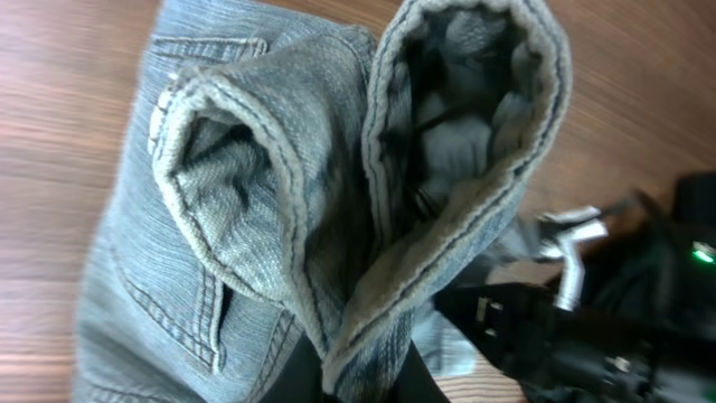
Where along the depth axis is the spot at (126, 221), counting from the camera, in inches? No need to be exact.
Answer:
I'd estimate 9 inches.
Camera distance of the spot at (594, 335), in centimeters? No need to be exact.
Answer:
The depth is 24 centimeters.
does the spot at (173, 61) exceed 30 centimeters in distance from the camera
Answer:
Nope
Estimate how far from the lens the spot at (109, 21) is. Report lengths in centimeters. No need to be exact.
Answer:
21 centimeters from the camera.
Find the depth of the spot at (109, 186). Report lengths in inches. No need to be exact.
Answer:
Close to 9 inches.
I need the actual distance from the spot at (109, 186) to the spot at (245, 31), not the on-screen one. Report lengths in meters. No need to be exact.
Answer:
~0.13 meters
